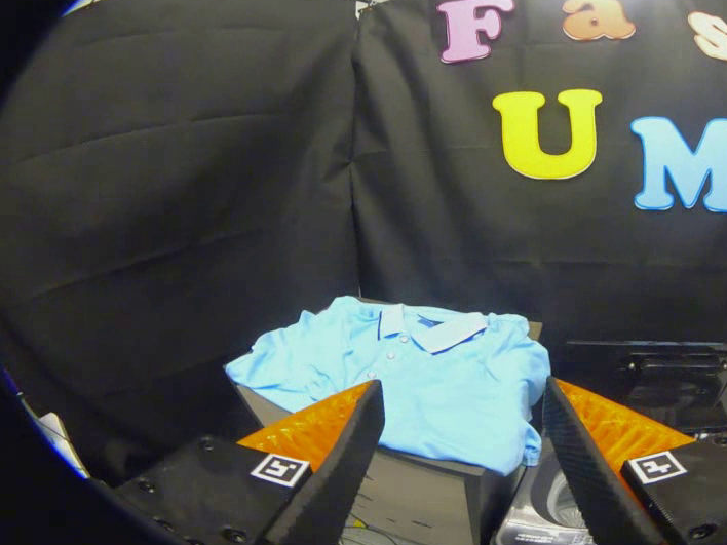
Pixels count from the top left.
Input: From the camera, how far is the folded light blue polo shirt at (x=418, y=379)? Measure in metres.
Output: 0.366 metres.
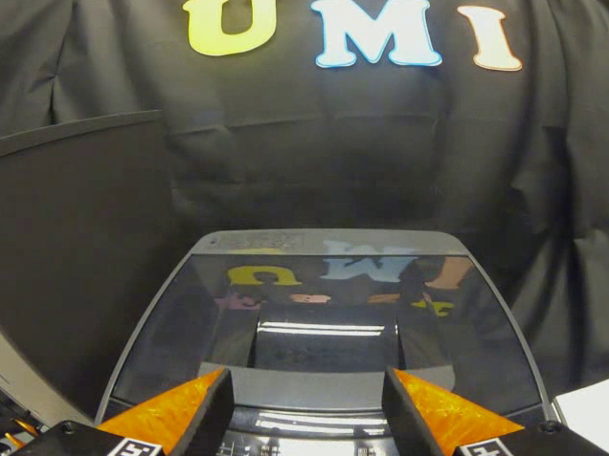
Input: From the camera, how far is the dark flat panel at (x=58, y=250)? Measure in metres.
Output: 0.209 metres.
